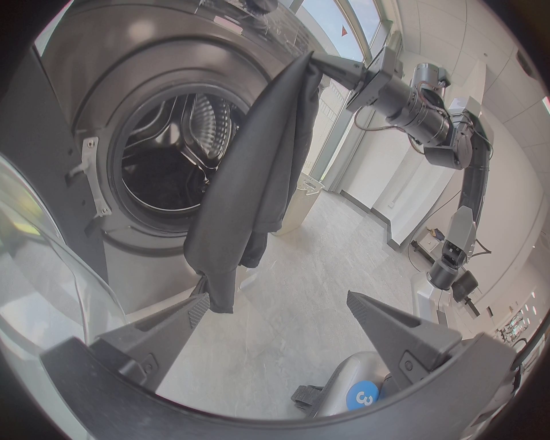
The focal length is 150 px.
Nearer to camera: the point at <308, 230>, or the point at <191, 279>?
point at <191, 279>

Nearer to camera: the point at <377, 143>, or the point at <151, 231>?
point at <151, 231>

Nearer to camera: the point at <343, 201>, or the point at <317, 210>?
point at <317, 210>

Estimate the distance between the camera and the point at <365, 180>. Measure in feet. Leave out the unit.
6.8

